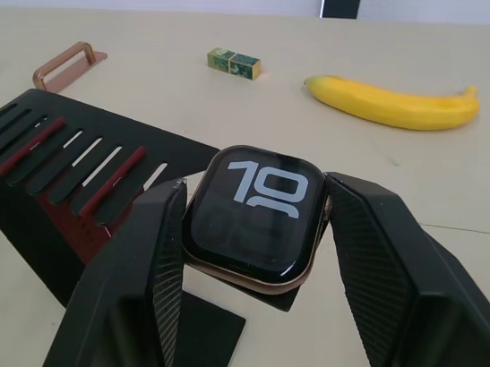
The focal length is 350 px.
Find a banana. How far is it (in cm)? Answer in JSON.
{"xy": [394, 103], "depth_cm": 37.4}
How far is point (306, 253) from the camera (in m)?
0.086
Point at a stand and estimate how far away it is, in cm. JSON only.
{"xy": [47, 173], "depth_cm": 13.1}
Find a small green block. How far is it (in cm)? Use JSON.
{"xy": [233, 63], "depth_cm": 46.6}
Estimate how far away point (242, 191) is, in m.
0.098
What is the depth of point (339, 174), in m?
0.100
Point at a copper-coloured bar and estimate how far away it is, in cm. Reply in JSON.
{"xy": [67, 64], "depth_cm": 51.1}
